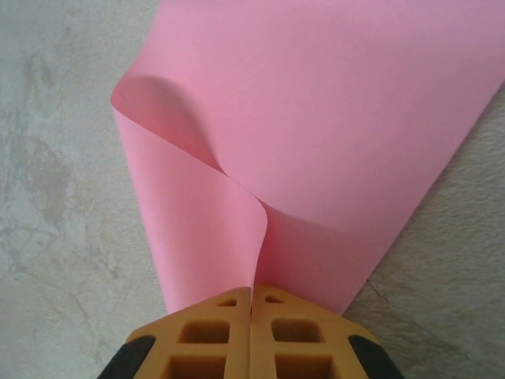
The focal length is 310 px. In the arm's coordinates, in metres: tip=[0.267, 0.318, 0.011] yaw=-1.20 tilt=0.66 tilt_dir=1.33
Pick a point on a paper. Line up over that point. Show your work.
Paper: at (331, 118)
Spot straight below the gripper: (255, 298)
Error right in the image ≈ 0.023 m
Error up in the image ≈ 0.052 m
Image right, in the arm's axes = (cos(yaw), sin(yaw)) = (cos(-1.20), sin(-1.20)) = (0.362, -0.932)
Image up, in the arm's axes = (-sin(yaw), cos(yaw)) = (0.932, 0.362)
Move = error right × image right + error up × image up = 0.023 × (0.362, -0.932) + 0.052 × (0.932, 0.362) = (0.057, -0.003) m
New position = tip + move = (0.267, 0.318) + (0.057, -0.003) = (0.324, 0.315) m
Distance to move = √(0.057² + (-0.003)²) = 0.057 m
Lined up before moving (within 0.02 m)? 0.057 ≥ 0.02, so no
